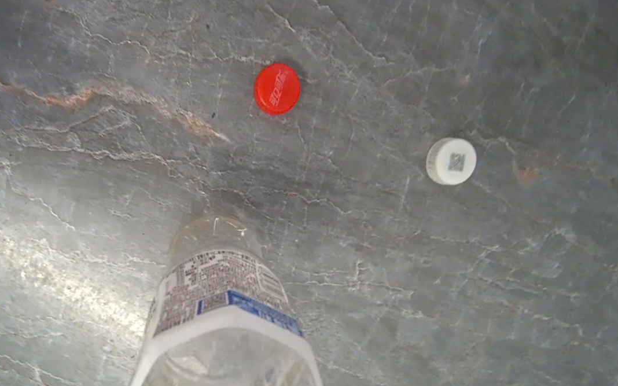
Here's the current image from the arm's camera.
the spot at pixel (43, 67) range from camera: 227 mm
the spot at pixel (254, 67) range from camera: 262 mm
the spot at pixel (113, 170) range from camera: 244 mm
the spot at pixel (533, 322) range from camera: 341 mm
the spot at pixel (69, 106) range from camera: 233 mm
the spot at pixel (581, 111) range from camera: 327 mm
